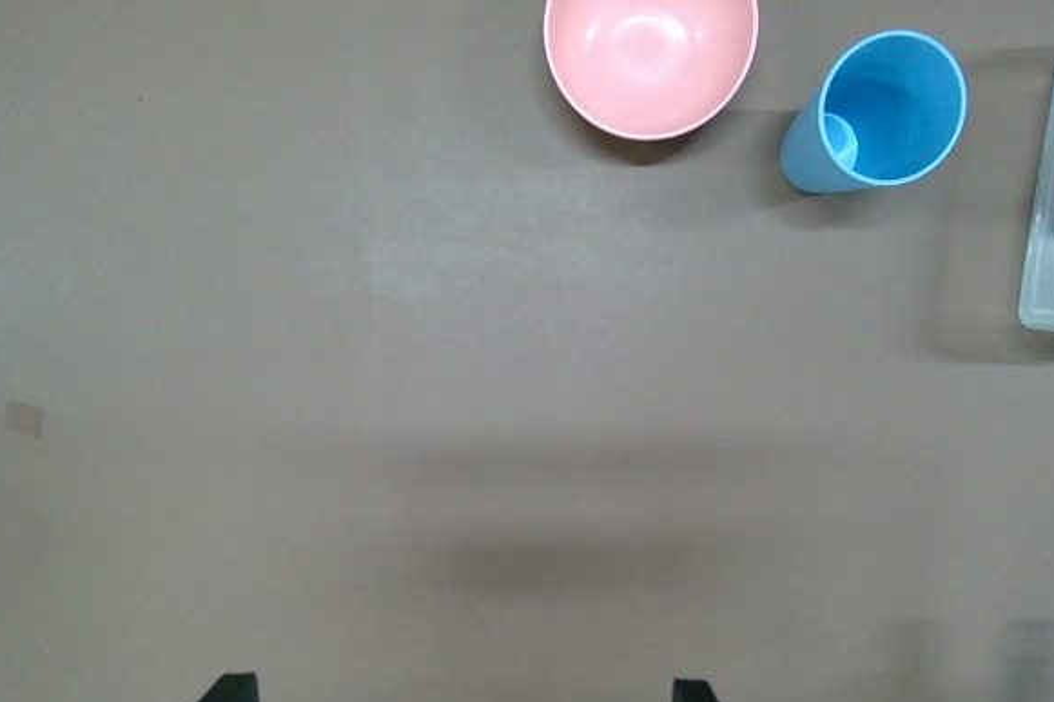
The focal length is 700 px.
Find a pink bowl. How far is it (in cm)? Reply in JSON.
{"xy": [648, 68], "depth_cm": 48.6}
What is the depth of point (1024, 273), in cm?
51.2
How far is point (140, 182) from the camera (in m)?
0.516
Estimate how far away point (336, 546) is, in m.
0.560
